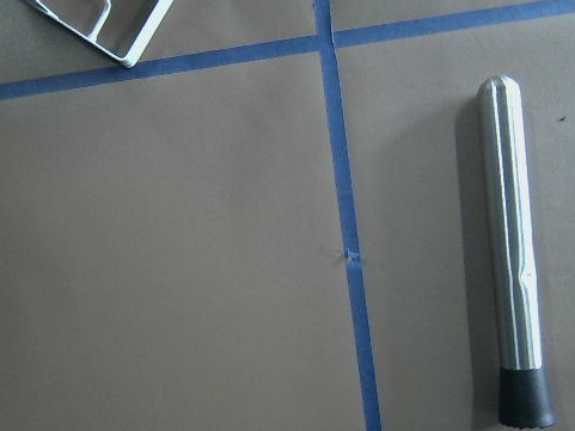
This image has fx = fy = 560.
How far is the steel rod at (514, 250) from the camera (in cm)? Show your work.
Physical size ≈ 20.7 cm
Endpoints: (503, 76), (527, 427)
Apparent size = √((527 − 503)² + (427 − 76)²) = 352 px
Distance from the camera = focal length × physical size ÷ apparent size = 560 × 20.7 ÷ 352 = 32.9 cm
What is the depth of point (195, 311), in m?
0.358
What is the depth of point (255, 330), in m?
0.357
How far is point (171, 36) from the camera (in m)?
0.346
